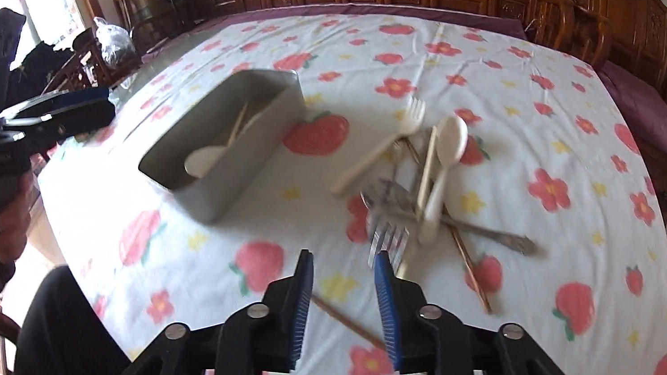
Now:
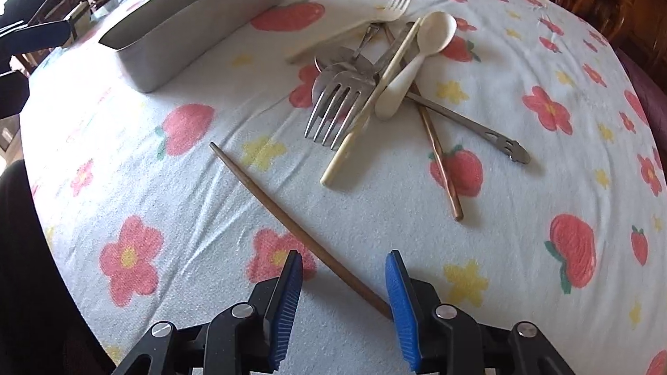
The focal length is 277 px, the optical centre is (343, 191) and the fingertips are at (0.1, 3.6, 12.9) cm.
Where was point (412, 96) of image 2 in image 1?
[444, 219]
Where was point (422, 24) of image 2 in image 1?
[439, 136]
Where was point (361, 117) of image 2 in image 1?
[409, 247]
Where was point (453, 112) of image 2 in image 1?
[476, 226]
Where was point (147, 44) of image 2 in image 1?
[203, 186]
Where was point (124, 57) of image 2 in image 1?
[179, 198]
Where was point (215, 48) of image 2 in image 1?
[260, 176]
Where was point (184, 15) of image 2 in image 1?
[231, 154]
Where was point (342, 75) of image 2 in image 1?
[389, 211]
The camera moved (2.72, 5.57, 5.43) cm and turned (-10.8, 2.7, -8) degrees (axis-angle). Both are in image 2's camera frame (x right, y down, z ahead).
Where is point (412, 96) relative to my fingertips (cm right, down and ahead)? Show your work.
Match in image 1: (444, 219)
Lens distortion: too large to triangulate
Depth by eye ≈ 17.3 cm
Right of the camera ≈ 4.6 cm
Down from the camera ≈ -6.4 cm
From the fingertips = (right, down, depth) - fingertips = (4.6, -6.4, 17.3) - (0.1, 3.6, 12.9) = (4.5, -10.0, 4.4) cm
Would the fingertips close on that exact spot? no
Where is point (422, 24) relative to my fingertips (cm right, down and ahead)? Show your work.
Match in image 1: (439, 136)
Lens distortion: too large to triangulate
Depth by eye ≈ 21.0 cm
Right of the camera ≈ 7.2 cm
Down from the camera ≈ -15.2 cm
From the fingertips = (right, down, depth) - fingertips = (7.2, -15.2, 21.0) - (0.1, 3.6, 12.9) = (7.1, -18.8, 8.1) cm
Would the fingertips close on that exact spot? no
